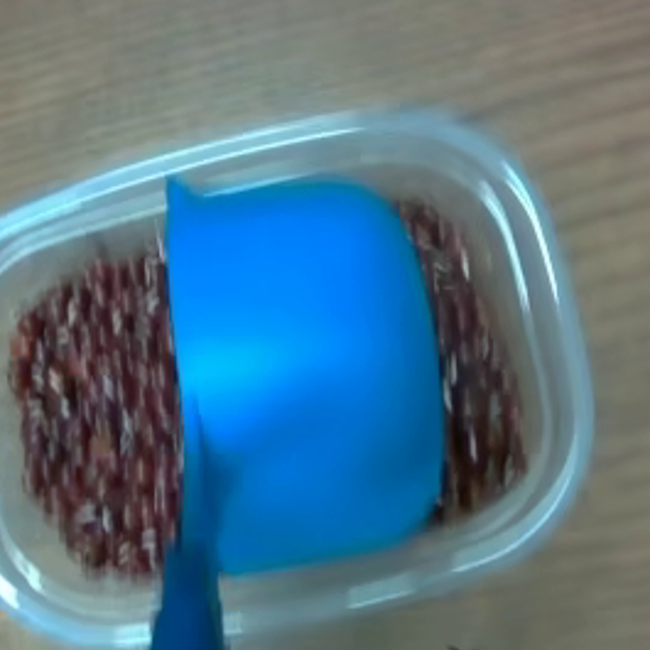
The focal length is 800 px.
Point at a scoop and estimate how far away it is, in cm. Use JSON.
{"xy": [305, 347], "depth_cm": 14.1}
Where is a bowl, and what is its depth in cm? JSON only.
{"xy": [408, 153], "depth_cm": 19.4}
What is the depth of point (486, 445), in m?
0.205
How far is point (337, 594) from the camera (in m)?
0.196
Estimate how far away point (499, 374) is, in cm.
20.8
